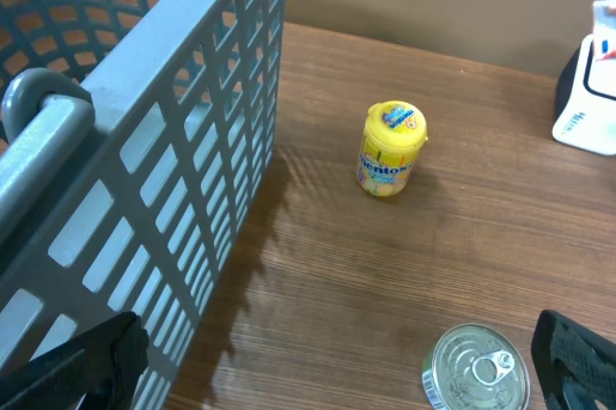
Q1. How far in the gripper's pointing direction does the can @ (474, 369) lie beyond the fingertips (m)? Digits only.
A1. 0.136

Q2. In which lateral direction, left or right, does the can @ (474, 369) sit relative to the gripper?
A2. right

